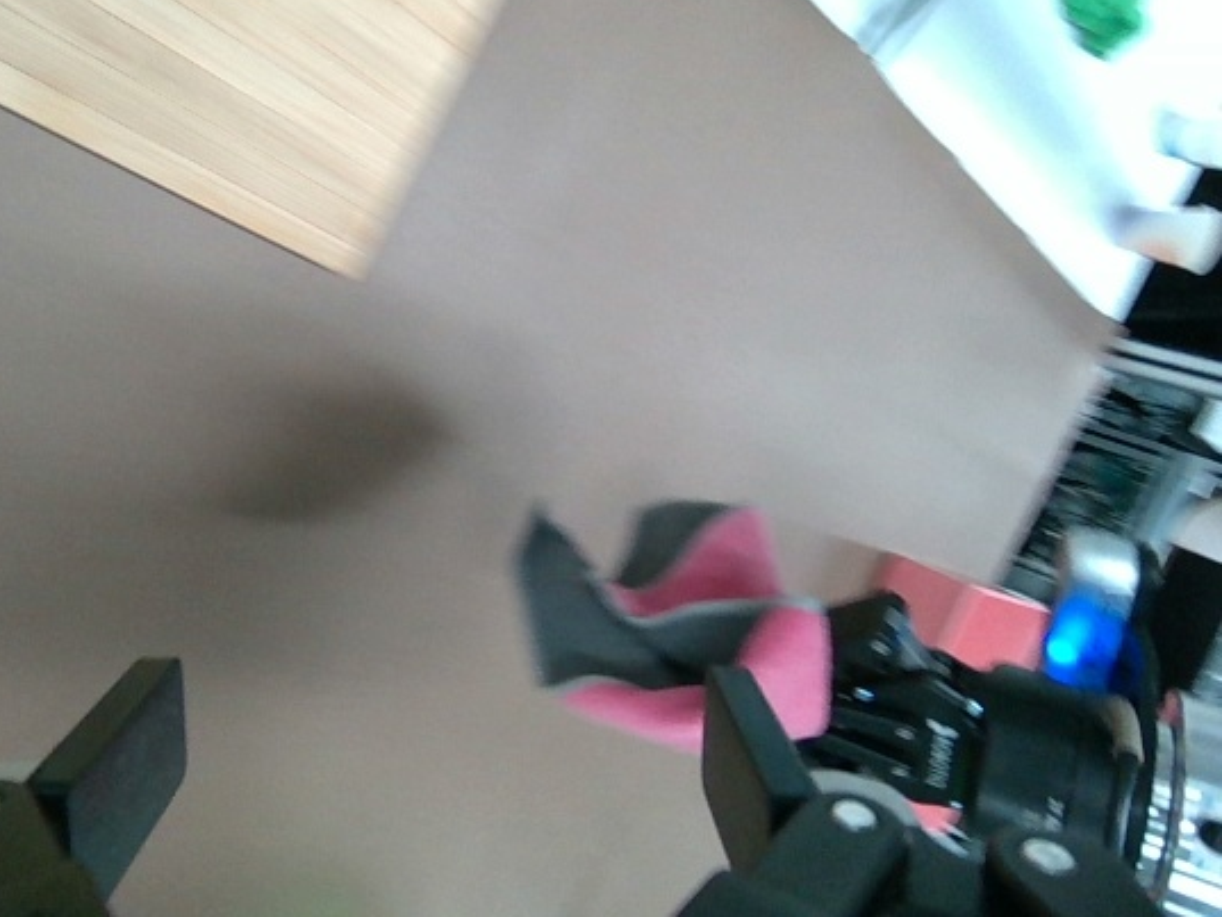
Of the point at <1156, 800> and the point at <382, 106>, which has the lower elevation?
The point at <382, 106>.
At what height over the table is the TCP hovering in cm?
38.8 centimeters.
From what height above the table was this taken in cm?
50.6 centimeters.
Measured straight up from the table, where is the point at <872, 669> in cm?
34.1 centimeters.
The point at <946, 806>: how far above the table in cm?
38.0 centimeters.
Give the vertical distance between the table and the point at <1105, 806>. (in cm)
42.1 centimeters.
